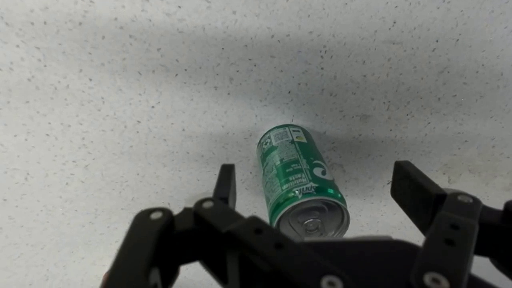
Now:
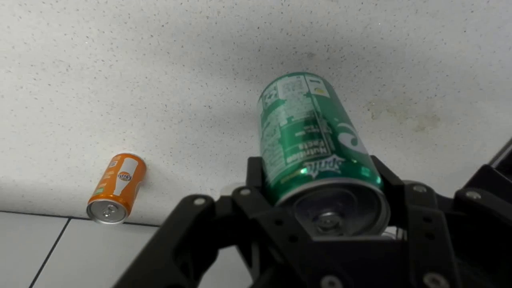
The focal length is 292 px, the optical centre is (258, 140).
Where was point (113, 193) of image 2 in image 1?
out of view
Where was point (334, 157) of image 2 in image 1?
moved
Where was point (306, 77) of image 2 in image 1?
moved
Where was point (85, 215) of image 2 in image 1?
out of view
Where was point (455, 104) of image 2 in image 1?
out of view
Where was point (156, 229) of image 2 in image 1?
out of view
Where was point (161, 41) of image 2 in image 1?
[153, 126]
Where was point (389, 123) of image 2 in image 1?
[471, 185]
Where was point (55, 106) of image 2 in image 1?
[20, 224]
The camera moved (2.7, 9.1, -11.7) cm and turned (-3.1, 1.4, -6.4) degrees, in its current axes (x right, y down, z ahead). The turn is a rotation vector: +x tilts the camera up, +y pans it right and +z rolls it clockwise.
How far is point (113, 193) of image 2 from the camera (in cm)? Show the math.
Same point in image 1: out of view, so can't triangulate
Estimated depth ≈ 40.1 cm
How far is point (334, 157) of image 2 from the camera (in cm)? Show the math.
Same point in image 1: it moved, so can't triangulate
Estimated depth ≈ 13.0 cm
